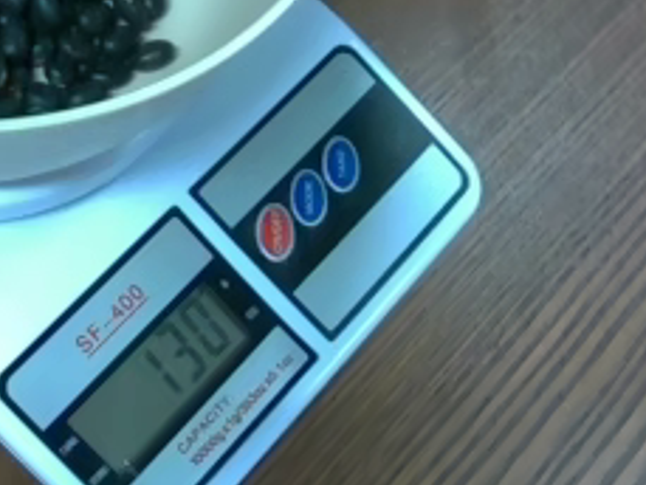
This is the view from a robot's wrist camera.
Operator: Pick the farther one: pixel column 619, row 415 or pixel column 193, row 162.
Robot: That would be pixel column 619, row 415.
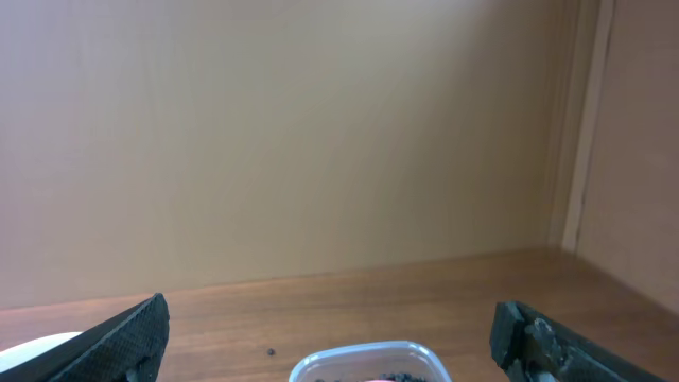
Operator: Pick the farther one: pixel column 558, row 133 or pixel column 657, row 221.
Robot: That would be pixel column 558, row 133.
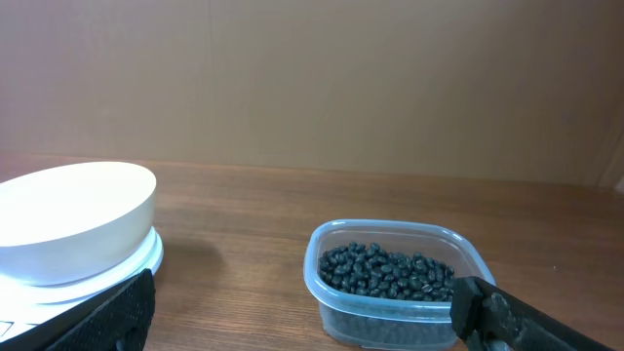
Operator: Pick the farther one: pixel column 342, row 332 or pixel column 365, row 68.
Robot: That would be pixel column 365, row 68.
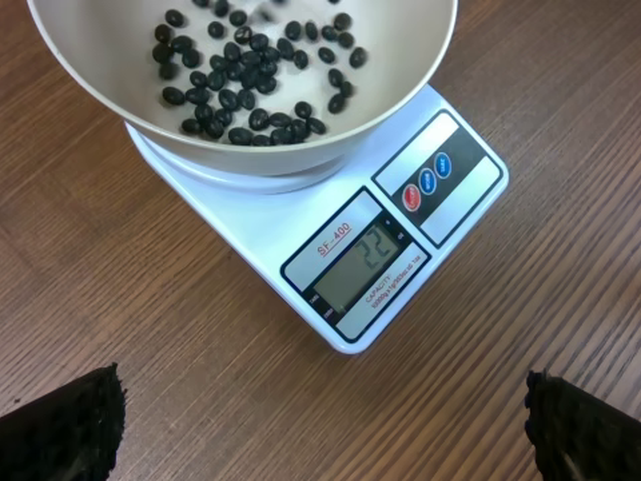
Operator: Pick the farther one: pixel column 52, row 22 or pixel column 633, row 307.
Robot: That would be pixel column 633, row 307.
